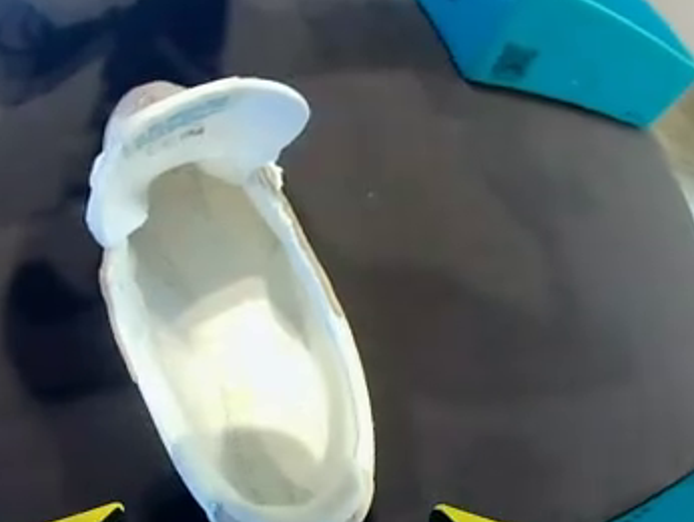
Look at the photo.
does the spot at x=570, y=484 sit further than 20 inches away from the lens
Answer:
nope
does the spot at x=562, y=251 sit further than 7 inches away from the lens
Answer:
yep
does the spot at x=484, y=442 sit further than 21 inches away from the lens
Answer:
nope
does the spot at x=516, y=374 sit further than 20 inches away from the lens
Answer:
nope
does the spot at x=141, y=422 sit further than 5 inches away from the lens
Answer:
yep
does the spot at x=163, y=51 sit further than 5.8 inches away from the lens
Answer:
yep
